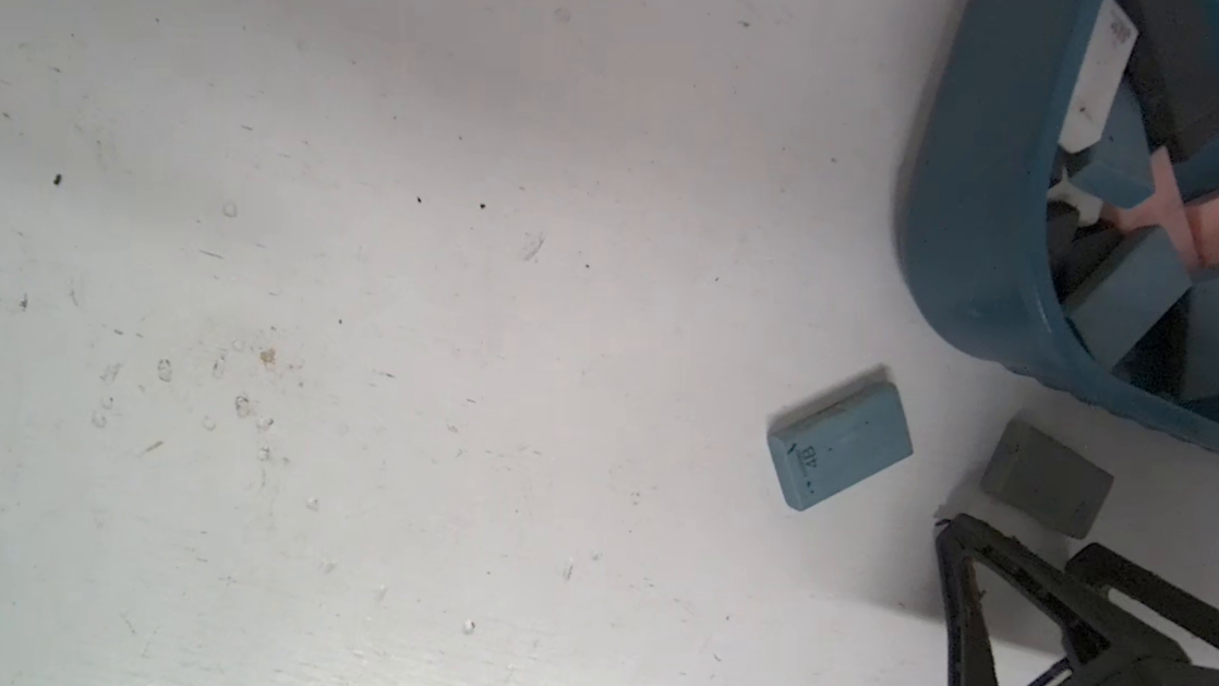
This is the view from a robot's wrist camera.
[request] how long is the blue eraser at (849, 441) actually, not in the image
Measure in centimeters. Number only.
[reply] 4.7
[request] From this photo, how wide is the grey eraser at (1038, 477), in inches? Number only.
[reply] 1.0
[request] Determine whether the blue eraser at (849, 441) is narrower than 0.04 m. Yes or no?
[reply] Yes
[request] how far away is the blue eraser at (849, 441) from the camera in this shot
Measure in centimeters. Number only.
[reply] 24.0
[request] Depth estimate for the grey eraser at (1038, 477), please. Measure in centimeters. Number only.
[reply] 25.9
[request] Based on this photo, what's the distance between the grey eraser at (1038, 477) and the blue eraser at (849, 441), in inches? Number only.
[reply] 3.1
